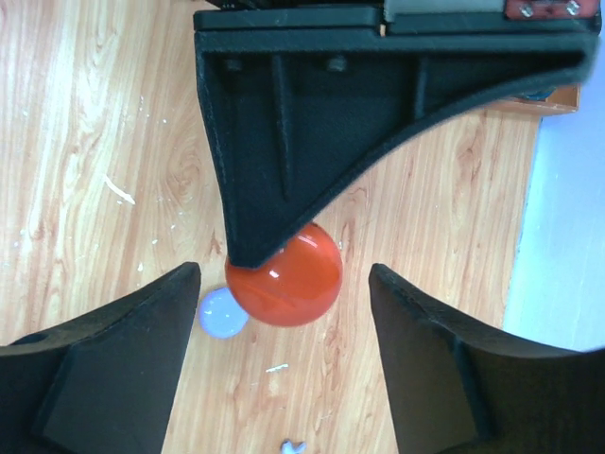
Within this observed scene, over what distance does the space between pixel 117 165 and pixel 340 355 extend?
12.81 inches

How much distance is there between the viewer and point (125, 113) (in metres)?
0.314

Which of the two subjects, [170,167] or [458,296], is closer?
[170,167]

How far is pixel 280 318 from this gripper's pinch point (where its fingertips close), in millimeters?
20

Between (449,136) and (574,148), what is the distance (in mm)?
242

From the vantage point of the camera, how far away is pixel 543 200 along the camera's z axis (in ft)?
1.996

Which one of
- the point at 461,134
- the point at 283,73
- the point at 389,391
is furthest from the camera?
the point at 461,134

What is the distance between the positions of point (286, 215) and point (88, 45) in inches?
10.90

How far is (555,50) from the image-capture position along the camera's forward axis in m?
0.081

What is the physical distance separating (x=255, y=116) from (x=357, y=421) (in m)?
0.470

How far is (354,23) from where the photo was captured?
8.8 centimetres

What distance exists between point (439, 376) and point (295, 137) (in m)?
0.077

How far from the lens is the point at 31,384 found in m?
0.057

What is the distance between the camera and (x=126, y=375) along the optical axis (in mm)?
87

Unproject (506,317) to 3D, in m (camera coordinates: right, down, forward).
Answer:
(0.346, 0.156, 0.612)

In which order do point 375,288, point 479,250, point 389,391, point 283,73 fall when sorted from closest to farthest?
1. point 283,73
2. point 389,391
3. point 375,288
4. point 479,250

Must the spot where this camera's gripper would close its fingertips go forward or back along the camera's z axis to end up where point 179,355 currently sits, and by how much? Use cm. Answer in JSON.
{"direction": "back", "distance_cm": 2.3}

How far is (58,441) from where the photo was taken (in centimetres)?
6.8

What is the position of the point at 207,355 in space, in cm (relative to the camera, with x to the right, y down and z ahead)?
(-9.3, 13.2, 37.0)

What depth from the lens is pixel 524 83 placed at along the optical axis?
8.6cm

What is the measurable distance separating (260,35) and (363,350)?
438 millimetres

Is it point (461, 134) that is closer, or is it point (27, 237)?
point (27, 237)

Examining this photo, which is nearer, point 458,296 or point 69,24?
point 69,24

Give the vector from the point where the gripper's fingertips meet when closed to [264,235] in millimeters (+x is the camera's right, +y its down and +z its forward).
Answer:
(-6, -16, -16)

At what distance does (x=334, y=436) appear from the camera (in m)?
0.459

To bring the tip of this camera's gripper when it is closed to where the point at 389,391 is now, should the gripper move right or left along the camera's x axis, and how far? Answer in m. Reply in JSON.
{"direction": "right", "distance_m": 0.036}

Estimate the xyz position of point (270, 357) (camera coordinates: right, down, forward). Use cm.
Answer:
(-3.2, 14.6, 40.5)
